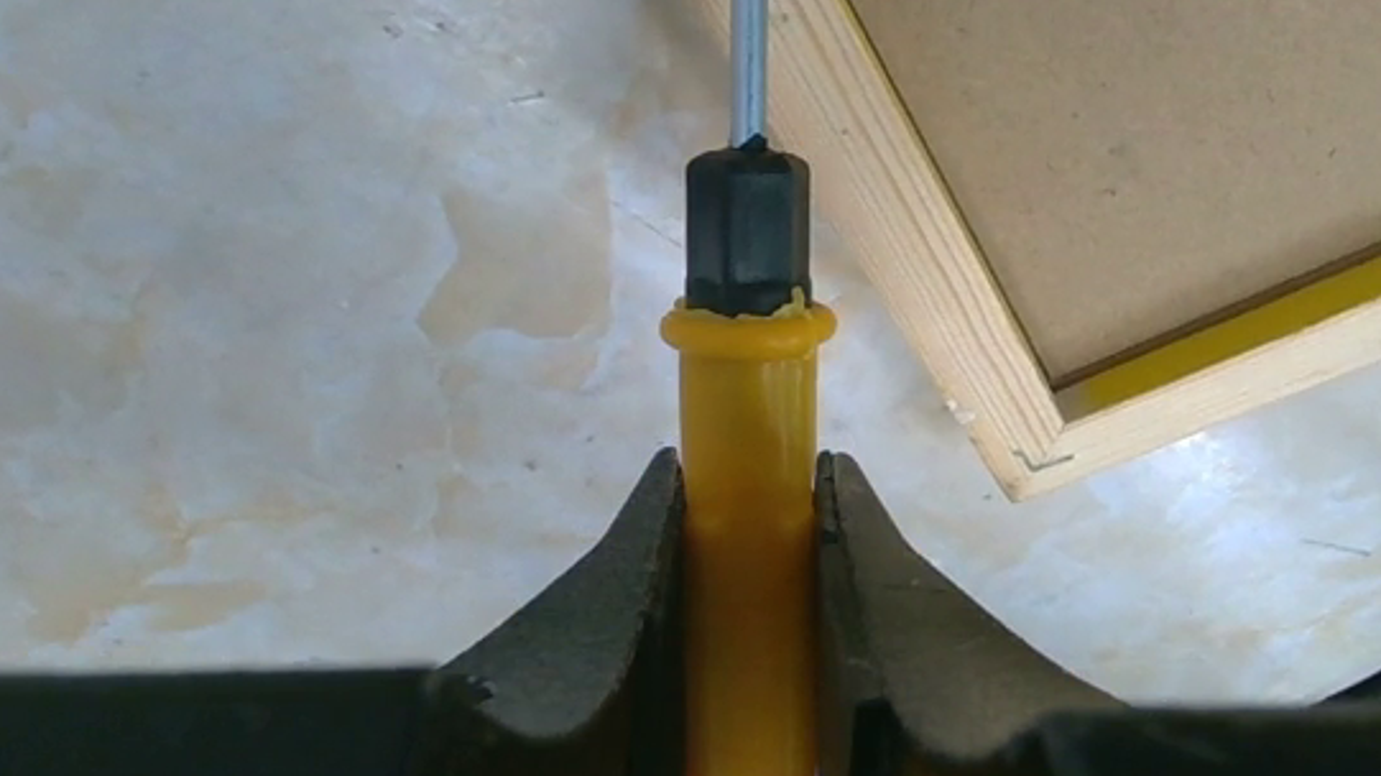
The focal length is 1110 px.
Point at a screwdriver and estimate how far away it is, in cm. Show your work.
Pixel: (746, 325)
Edges: (664, 320), (833, 320)
Apparent span = 833 − 664 = 169 px
Real span ≈ 1.8 cm
Depth = focal length × real span ÷ apparent span = 1110 × 1.8 ÷ 169 = 11.8 cm
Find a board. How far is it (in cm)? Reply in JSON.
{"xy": [1287, 44], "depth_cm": 15.3}
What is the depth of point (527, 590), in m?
0.229
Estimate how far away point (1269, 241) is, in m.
0.176
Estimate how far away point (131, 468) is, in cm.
19.6
